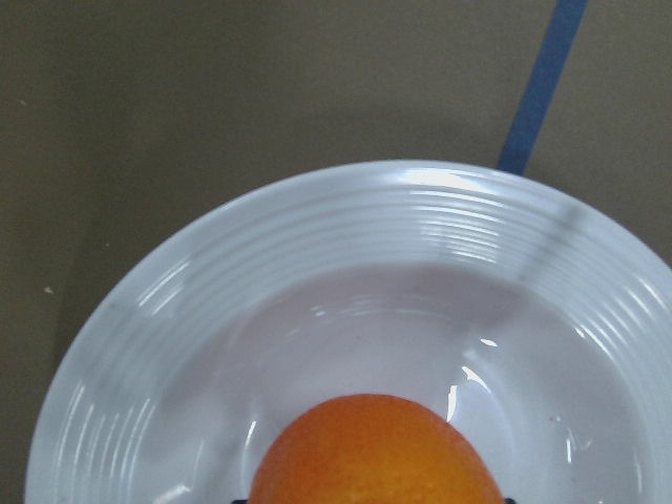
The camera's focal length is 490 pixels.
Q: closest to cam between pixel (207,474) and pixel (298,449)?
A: Between pixel (207,474) and pixel (298,449), the one more in the foreground is pixel (298,449).
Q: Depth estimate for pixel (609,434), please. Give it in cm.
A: The depth of pixel (609,434) is 15.4 cm.
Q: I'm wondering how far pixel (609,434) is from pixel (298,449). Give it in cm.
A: As the crow flies, pixel (298,449) to pixel (609,434) is 10.0 cm.
